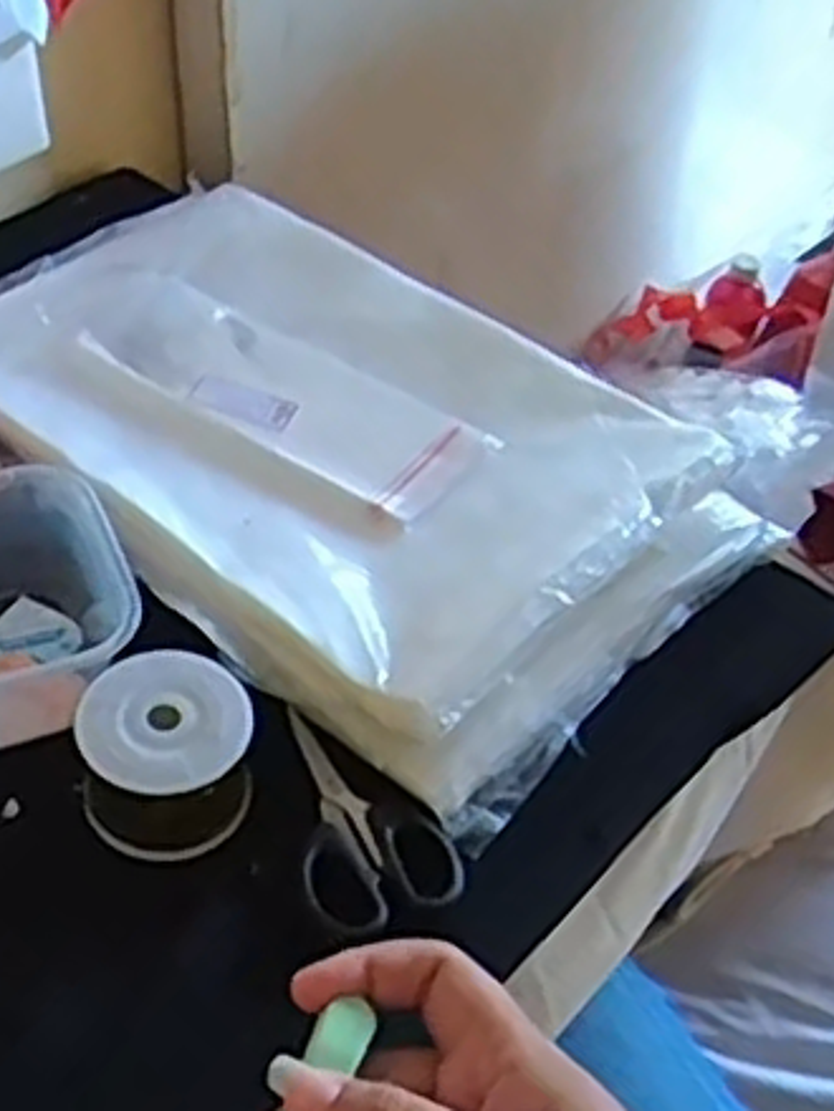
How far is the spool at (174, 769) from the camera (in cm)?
55.8
